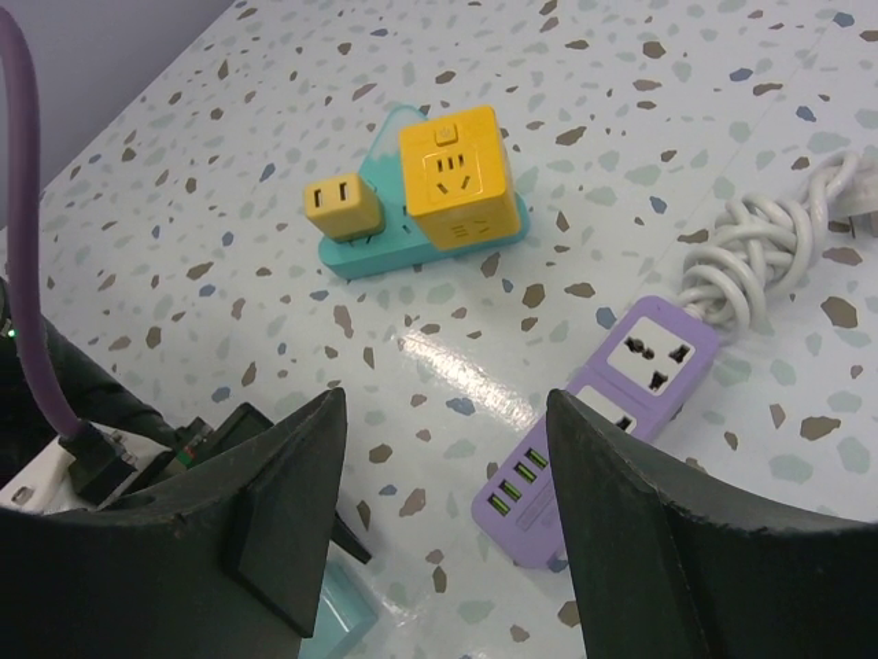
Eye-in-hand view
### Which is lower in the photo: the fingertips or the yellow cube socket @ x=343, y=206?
the fingertips

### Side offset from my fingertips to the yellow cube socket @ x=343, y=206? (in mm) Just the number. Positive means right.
-66

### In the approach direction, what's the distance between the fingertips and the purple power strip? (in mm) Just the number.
94

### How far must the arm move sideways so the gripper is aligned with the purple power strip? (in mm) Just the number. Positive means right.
110

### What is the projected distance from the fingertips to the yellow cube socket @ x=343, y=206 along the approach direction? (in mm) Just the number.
198

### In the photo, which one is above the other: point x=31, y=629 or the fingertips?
the fingertips

